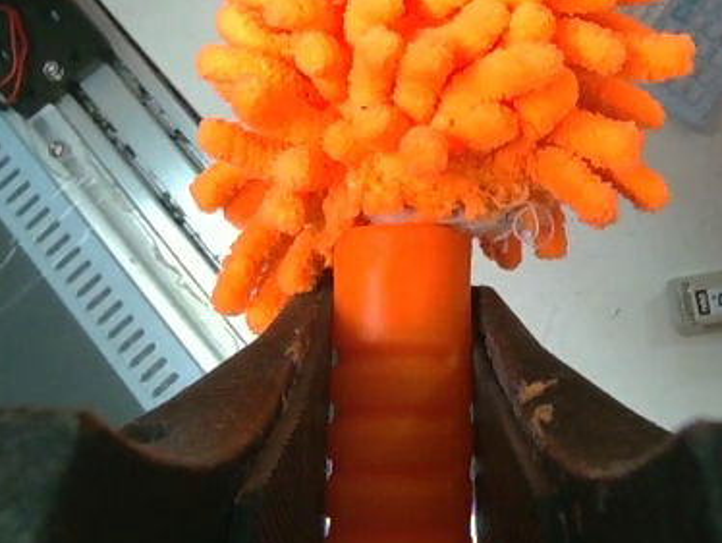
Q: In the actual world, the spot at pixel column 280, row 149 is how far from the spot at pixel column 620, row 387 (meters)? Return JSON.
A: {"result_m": 0.341}
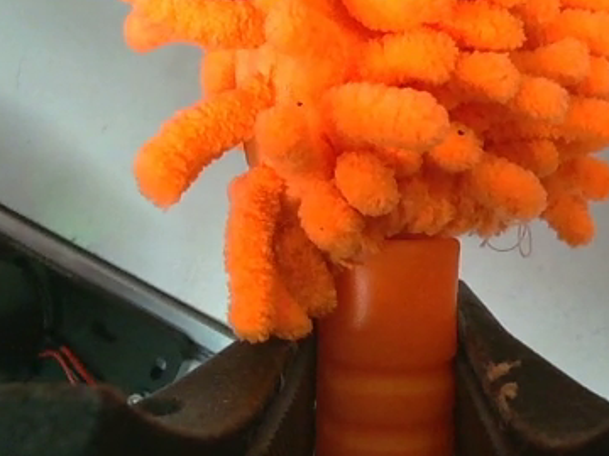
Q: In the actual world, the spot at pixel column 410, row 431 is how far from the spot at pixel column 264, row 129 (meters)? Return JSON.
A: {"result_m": 0.053}
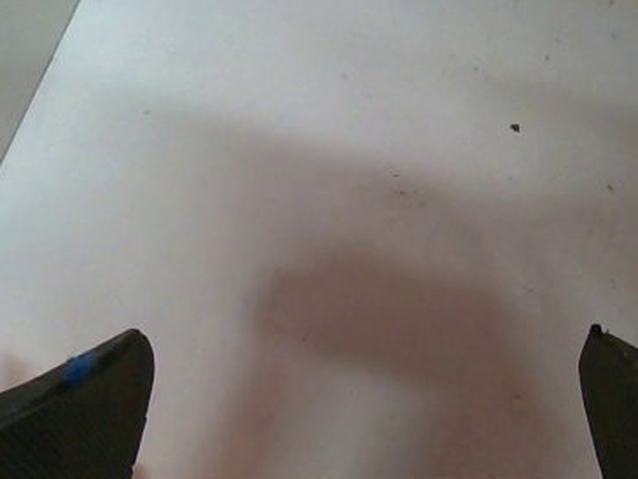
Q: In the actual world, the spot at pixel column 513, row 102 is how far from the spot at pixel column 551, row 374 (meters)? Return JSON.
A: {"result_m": 0.090}
